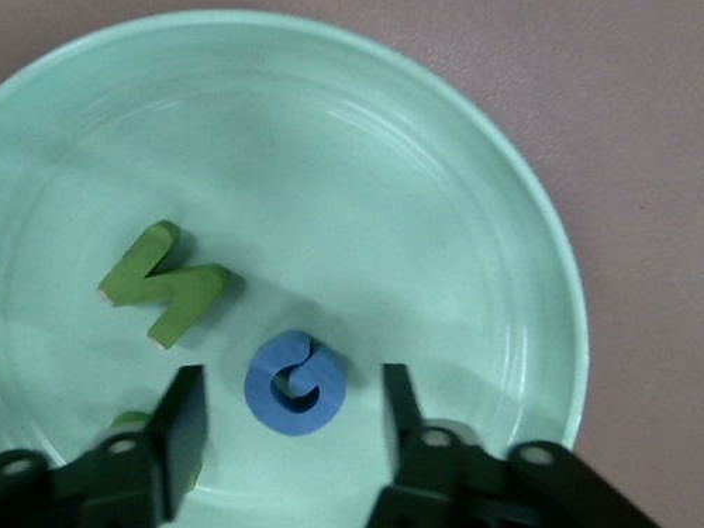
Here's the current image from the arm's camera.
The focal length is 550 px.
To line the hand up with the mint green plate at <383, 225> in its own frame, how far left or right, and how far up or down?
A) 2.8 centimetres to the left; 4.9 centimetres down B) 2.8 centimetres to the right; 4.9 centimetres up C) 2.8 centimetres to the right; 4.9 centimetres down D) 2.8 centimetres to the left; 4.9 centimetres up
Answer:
B
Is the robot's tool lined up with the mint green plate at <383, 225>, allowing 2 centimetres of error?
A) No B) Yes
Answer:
A
